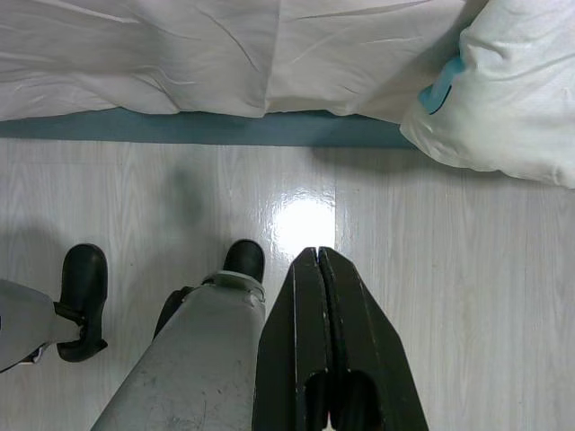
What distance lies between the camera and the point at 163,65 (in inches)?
11.87

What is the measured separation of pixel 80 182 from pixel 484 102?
2.029 ft

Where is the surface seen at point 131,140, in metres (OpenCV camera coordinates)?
(-0.271, -0.122, 0.611)

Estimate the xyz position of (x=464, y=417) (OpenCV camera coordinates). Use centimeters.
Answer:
(33.2, 39.1, 69.3)

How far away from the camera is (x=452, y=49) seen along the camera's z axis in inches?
10.56

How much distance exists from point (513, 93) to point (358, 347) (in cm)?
23.2

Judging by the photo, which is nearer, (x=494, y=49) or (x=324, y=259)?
(x=324, y=259)

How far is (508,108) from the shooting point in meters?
0.242

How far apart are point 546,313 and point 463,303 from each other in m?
0.172

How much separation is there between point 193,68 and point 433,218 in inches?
20.79

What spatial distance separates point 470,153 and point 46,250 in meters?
0.659

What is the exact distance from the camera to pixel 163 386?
5.37 inches

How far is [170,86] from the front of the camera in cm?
34.9

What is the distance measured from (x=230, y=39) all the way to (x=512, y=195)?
25.17 inches

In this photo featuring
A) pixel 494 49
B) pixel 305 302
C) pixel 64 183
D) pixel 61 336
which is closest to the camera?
pixel 305 302

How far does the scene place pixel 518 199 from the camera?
0.690m

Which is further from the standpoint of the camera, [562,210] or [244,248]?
[562,210]

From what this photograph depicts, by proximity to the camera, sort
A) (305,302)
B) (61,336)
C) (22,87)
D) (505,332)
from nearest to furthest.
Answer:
1. (305,302)
2. (22,87)
3. (61,336)
4. (505,332)

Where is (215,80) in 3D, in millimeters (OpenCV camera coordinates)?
(-66, -114, 312)

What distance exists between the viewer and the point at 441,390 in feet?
2.252

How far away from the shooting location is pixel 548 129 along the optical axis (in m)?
0.250

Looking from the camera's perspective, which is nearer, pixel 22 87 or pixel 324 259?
pixel 324 259

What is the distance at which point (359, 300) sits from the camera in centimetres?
8.1
